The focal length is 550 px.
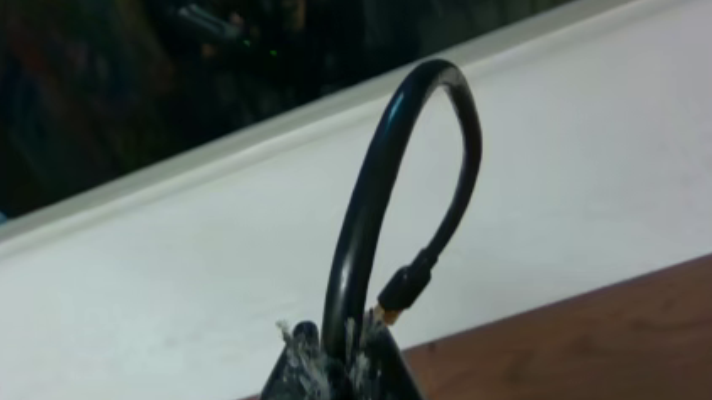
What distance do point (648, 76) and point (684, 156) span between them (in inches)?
4.92

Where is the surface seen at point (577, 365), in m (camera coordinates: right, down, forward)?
(0.275, 0.205, 0.702)

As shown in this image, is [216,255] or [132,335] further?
[132,335]

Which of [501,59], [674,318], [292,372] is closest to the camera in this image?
[292,372]

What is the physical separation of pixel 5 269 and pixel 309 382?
0.755 meters

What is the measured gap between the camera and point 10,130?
812 mm

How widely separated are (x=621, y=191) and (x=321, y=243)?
38.6 cm

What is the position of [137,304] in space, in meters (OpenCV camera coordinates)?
(-0.295, 0.141, 0.726)

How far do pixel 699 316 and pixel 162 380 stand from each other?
728 mm

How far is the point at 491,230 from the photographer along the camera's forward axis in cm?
72.0

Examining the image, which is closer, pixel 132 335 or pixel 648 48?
pixel 648 48

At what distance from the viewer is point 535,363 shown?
2.372 ft

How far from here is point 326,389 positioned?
0.239 ft

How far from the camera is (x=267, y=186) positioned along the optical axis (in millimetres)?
656

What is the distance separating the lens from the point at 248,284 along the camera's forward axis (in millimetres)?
725

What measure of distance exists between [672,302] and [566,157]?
9.72 inches

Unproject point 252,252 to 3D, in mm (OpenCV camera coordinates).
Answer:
(-134, 67, 701)

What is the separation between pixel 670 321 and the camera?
71.0 centimetres

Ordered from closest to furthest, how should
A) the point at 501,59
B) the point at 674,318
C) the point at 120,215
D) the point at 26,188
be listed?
the point at 501,59, the point at 120,215, the point at 674,318, the point at 26,188

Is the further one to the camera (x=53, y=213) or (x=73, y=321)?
(x=73, y=321)

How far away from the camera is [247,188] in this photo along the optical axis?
0.654m

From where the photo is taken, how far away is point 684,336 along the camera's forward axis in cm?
68.7

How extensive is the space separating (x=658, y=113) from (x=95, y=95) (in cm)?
76.6
